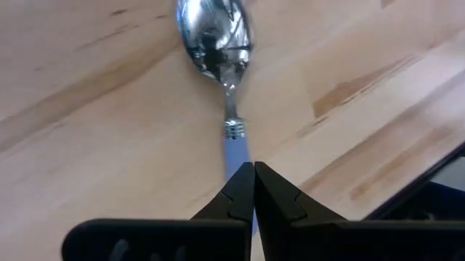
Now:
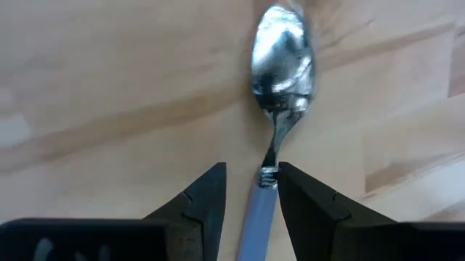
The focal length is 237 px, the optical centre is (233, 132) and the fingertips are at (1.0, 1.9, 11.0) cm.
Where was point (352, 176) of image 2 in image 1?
[299, 106]
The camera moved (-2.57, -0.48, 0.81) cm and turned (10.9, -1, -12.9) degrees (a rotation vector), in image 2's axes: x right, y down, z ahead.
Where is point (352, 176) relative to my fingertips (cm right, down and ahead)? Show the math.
Same point in image 1: (299, 106)
Lens distortion: small
Without the rotation = (299, 106) rotated by (-10.9, 1, 12.9) degrees = (303, 167)
Shift in x = 303 - 352 = -49 px
Pixels from centre = 303 - 233 = 70 px
Depth = (focal length × move right - pixels from centre × move ahead) / shift = (237 × (-2.57) - 70 × 0.81) / (-49) = (-609.09 - 56.7) / (-49) = -665.79 / (-49) = 13.6 cm
Right of the camera = (x - centre x) × depth / focal length = (352 - 233) × 13.6 / 237 = 6.8 cm
Down from the camera = (y - centre y) × depth / focal length = (176 - 132) × 13.6 / 237 = 2.5 cm
Offset = (right, down, depth) - fingertips = (6.8, 2.5, 13.6) - (1.0, 1.9, 11.0) = (5.8, 0.6, 2.6) cm
Is that point where the fingertips would close? no
